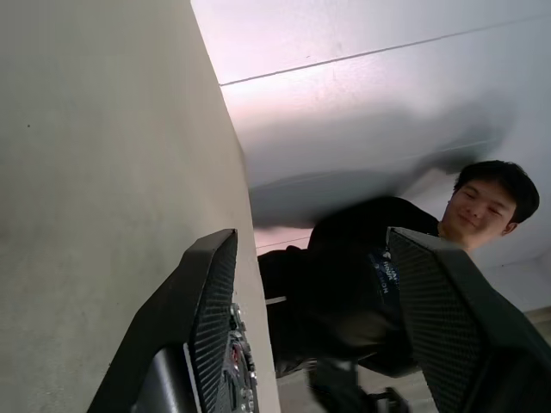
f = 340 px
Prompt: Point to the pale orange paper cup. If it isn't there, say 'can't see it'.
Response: can't see it

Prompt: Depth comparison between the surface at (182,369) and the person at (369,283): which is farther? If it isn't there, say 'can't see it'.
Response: The person at (369,283) is the farther one.

